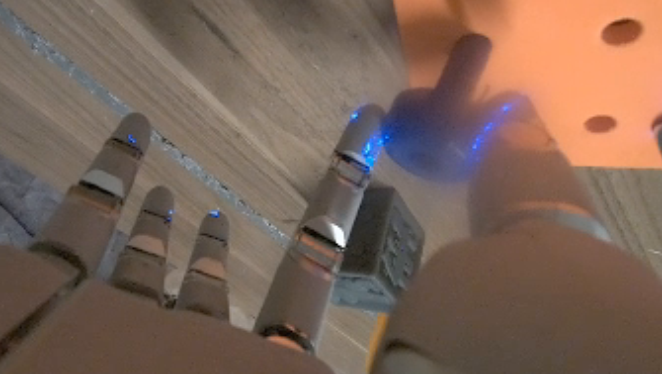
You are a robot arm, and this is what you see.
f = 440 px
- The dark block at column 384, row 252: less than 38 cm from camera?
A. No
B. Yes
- B.
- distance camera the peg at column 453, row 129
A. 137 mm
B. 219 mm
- A.
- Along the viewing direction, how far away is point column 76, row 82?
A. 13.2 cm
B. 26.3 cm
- B.
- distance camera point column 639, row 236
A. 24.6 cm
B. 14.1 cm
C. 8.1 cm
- A.
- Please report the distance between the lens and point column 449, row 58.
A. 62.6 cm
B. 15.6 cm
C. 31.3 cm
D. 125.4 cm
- B.
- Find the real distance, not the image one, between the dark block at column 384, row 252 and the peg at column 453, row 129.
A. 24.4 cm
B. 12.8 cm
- B.
